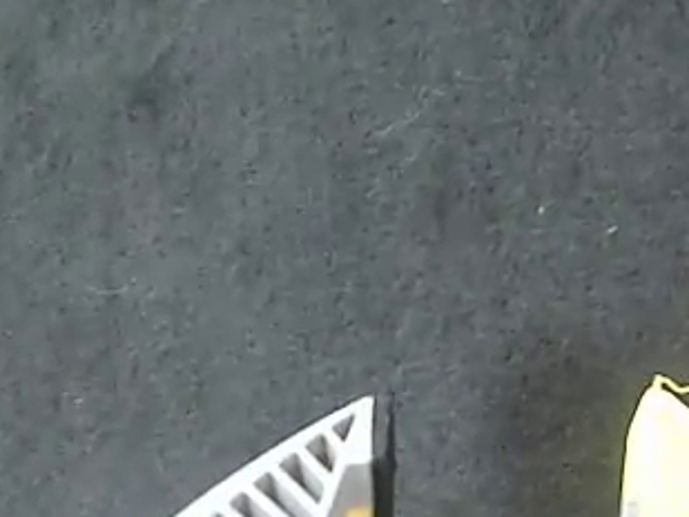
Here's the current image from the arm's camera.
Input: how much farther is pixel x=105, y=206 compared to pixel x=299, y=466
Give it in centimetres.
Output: About 5.8 cm.
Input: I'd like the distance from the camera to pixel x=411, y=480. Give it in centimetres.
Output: About 14.7 cm.
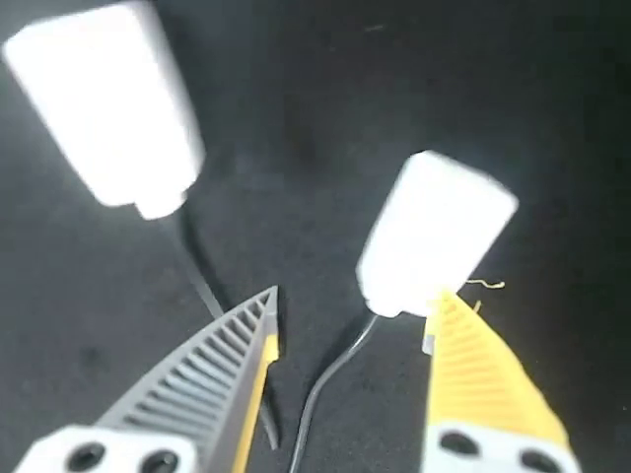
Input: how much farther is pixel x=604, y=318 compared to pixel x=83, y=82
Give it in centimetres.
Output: About 7.0 cm.
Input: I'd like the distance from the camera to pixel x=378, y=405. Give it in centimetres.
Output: About 20.1 cm.
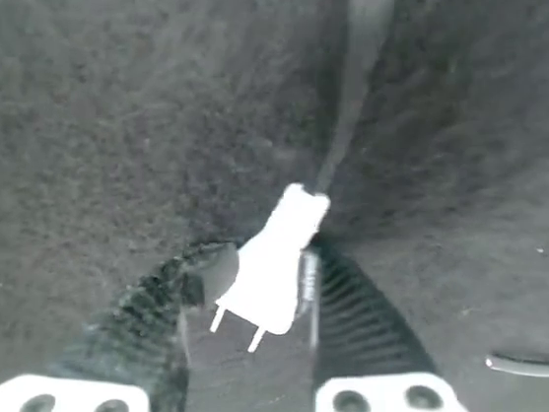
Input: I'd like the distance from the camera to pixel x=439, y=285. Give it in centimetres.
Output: About 12.5 cm.
